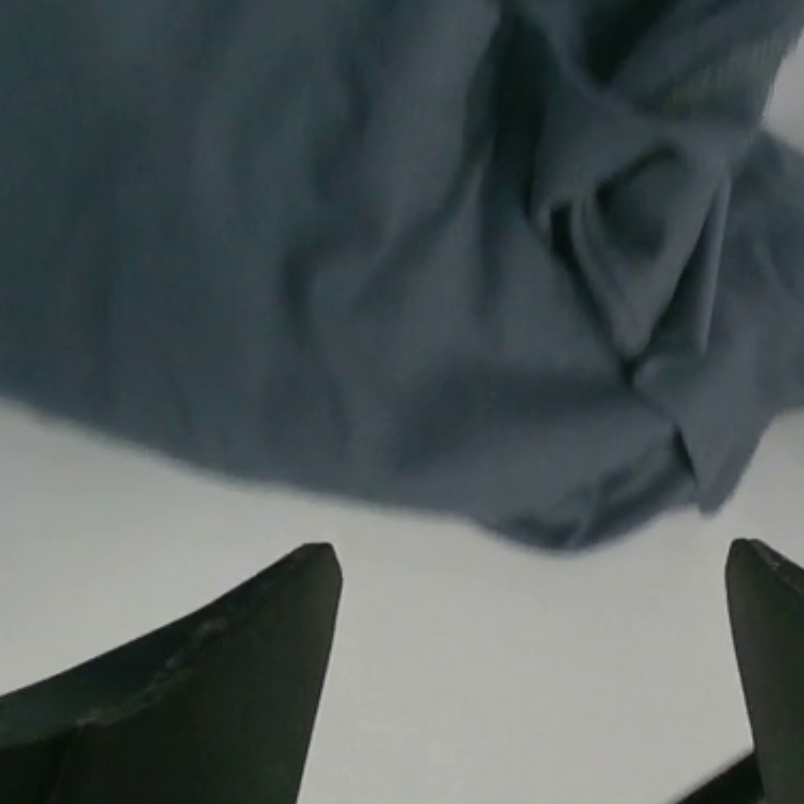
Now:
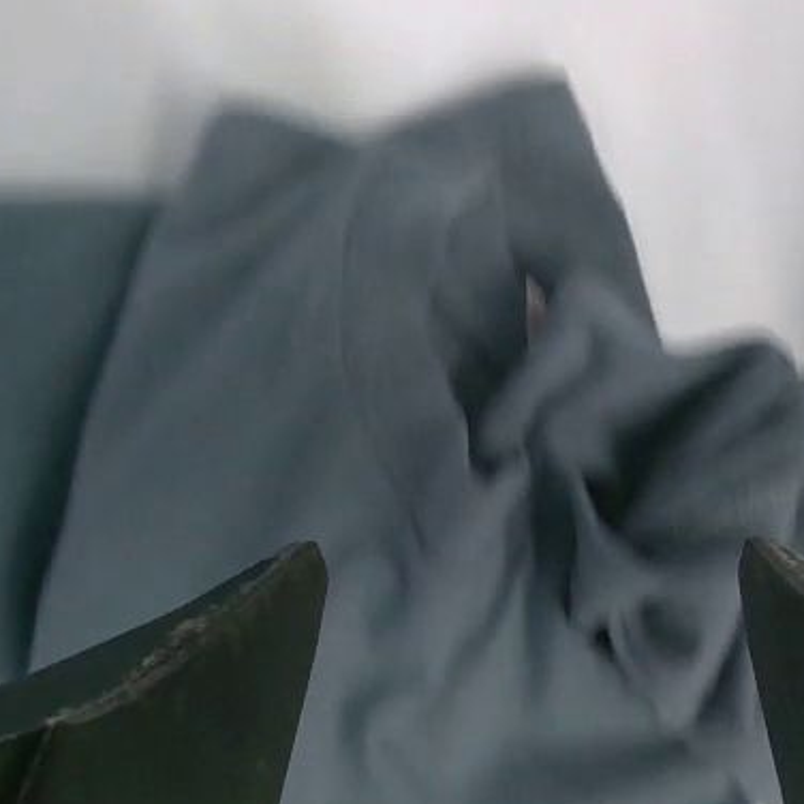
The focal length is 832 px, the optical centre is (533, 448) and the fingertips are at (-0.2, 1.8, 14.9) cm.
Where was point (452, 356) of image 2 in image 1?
out of view
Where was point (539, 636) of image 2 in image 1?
[495, 237]
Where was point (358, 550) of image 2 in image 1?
[307, 69]
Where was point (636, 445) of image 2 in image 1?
[607, 33]
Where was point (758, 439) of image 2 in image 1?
out of view
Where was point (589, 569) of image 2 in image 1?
[553, 150]
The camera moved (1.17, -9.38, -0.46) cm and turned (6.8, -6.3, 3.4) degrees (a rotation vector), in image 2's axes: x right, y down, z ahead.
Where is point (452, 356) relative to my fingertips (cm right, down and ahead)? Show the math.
In image 1: out of view, so can't triangulate
Depth by eye ≈ 24.6 cm
Right of the camera = (x - centre x) · depth / focal length = (452 - 533) · 24.6 / 832 = -2.4 cm
Down from the camera = (y - centre y) · depth / focal length = (356 - 448) · 24.6 / 832 = -2.7 cm
From the fingertips = (right, down, depth) - fingertips = (-2.4, -2.7, 24.6) - (-0.2, 1.8, 14.9) = (-2.2, -4.5, 9.7) cm
Would closing now pinch that exact spot? no
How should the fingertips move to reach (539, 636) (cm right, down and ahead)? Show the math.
In image 1: (495, 237)
Lens distortion: small
With the camera's turn undone = (495, 237) rotated by (-6.8, 6.3, -3.4) degrees = (577, 339)
Disparity in y = 339 - 636 = -297 px
Pixels from centre = 339 - 448 = -109 px
Depth = (focal length · move down - pixels from centre · move ahead) / disparity = (832 · (-9.38) - (-109) · (-0.46)) / (-297) = (-7804.16 - 50.14) / (-297) = -7854.3 / (-297) = 26.4 cm
Right of the camera = (x - centre x) · depth / focal length = (539 - 533) · 26.4 / 832 = 0.2 cm
Down from the camera = (y - centre y) · depth / focal length = (636 - 448) · 26.4 / 832 = 6.0 cm
From the fingertips = (right, down, depth) - fingertips = (0.2, 6.0, 26.4) - (-0.2, 1.8, 14.9) = (0.4, 4.2, 11.5) cm
Would closing now pinch that exact spot? no
